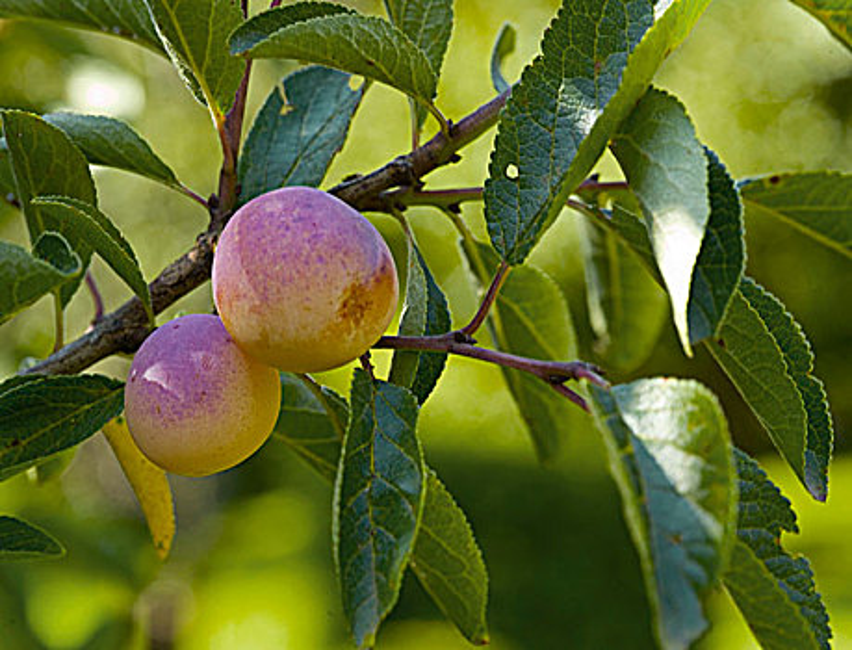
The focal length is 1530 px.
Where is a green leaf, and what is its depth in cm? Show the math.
Pixel: (667, 190)
Opposite edges: (652, 90), (691, 353)
Size in the image = √((691 − 652)² + (353 − 90)²) = 266 px
True size ≈ 4.6 cm
Depth = focal length × true size / size in the image = 1530 × 4.6 / 266 = 26.5 cm
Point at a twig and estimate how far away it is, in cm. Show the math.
Pixel: (201, 255)
Opposite edges: (26, 370), (505, 99)
Size in the image = √((505 − 26)² + (370 − 99)²) = 550 px
True size ≈ 11.5 cm
Depth = focal length × true size / size in the image = 1530 × 11.5 / 550 = 32.0 cm
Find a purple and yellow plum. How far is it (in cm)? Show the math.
Pixel: (303, 281)
Opposite edges: (232, 218), (374, 342)
Size in the image = √((374 − 232)² + (342 − 218)²) = 189 px
True size ≈ 3.4 cm
Depth = focal length × true size / size in the image = 1530 × 3.4 / 189 = 27.5 cm
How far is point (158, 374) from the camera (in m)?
0.291
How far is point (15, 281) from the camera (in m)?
0.267
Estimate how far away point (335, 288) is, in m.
0.274
